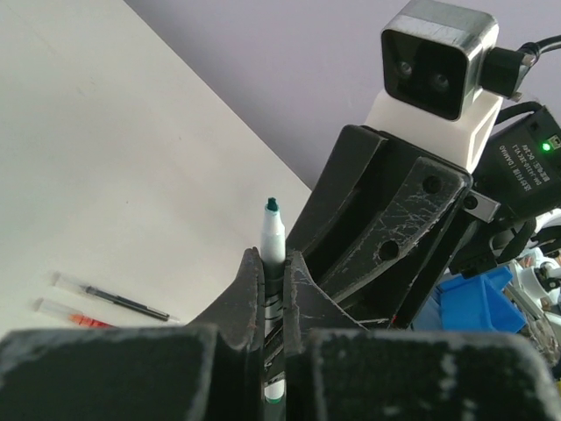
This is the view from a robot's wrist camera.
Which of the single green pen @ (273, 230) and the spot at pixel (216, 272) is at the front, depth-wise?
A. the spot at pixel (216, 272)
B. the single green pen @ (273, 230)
B

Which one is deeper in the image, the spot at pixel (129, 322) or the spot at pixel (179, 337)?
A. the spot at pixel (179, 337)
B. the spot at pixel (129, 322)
B

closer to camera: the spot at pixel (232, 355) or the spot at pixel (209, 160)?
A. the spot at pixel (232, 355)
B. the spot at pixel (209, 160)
A

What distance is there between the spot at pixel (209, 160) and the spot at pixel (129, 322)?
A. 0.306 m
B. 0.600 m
A

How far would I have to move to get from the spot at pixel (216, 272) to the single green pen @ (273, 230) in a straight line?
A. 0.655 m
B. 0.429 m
B

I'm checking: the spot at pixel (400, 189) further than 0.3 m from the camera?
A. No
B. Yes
A

